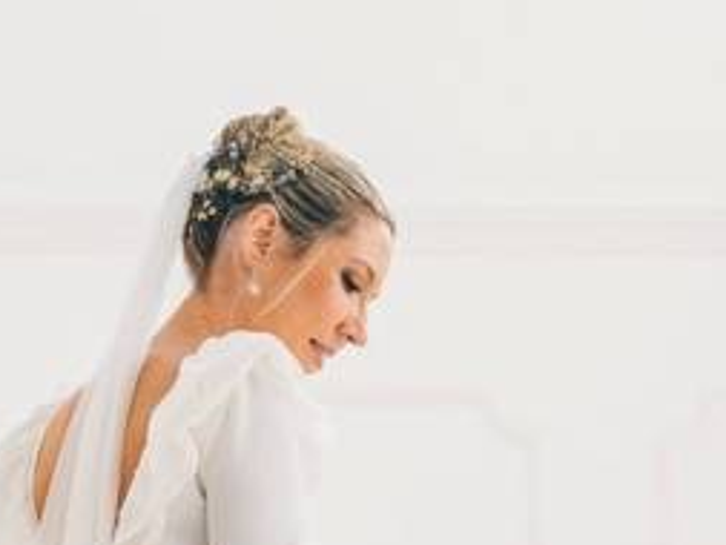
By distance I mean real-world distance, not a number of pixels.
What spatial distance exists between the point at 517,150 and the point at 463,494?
86 cm

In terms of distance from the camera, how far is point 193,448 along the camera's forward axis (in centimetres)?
351

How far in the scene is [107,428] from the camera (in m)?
3.63

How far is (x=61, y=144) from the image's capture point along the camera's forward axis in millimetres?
7887

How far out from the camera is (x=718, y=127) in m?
7.93

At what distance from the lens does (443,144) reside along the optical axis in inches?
311

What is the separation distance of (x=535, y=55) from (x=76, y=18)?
1131 millimetres

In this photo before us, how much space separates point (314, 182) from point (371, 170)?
13.2ft

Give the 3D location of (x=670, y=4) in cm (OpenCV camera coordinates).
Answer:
(75, -66, 800)

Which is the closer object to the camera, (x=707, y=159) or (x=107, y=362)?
(x=107, y=362)

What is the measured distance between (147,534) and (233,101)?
4.47 meters

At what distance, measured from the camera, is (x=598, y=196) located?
783 cm

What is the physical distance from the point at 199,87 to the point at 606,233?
105 cm

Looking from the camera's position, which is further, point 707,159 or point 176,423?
point 707,159

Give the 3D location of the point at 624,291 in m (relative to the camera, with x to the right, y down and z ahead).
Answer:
(0.63, 0.05, 7.83)

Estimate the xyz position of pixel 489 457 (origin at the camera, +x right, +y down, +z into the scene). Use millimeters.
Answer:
(301, 442, 7731)

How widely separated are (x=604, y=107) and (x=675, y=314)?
1.77 feet

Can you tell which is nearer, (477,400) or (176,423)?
(176,423)

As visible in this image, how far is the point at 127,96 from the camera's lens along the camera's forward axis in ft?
26.0

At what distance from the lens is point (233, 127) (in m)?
3.93

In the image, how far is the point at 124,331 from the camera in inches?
146
